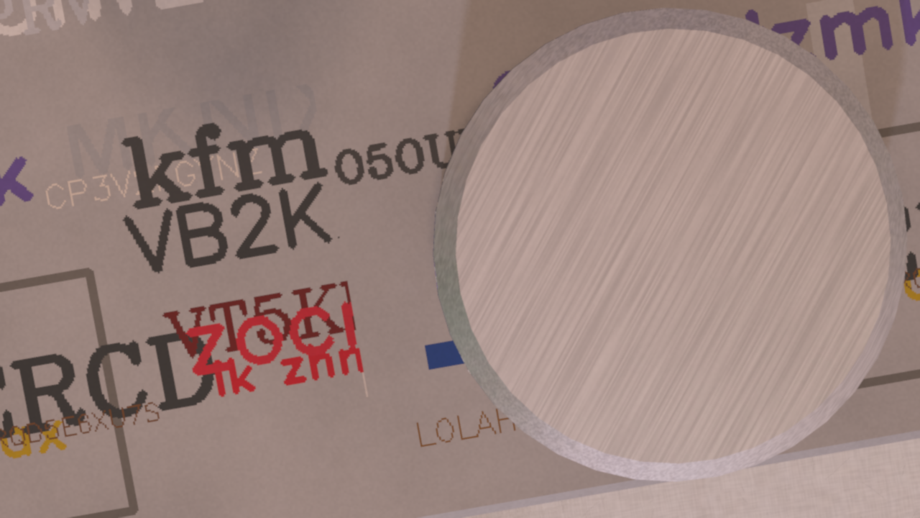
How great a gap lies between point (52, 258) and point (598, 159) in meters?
0.112

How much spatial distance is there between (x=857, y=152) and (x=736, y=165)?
2.2 cm

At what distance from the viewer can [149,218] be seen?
0.330 m

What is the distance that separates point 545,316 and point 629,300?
0.050ft

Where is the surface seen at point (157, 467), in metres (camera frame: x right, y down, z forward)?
(-0.060, 0.041, 0.333)

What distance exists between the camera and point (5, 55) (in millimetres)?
328

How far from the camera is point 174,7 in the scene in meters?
0.328

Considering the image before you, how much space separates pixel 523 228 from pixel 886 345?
0.279 ft

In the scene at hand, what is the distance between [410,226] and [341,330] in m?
0.025

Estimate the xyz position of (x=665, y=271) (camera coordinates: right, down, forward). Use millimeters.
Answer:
(36, 2, 296)

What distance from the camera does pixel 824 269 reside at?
29.6 cm

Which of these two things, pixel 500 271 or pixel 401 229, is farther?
pixel 401 229

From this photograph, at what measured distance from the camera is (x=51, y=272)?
33.1 cm

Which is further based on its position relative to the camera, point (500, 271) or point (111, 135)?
point (111, 135)

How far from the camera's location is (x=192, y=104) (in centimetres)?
32.9

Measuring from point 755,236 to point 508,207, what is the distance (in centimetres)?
4.4

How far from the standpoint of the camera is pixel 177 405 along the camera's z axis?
333 millimetres

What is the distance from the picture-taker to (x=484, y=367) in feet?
0.979

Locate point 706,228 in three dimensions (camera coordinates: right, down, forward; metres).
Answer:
(0.044, -0.005, 0.296)

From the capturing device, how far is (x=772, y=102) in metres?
0.294
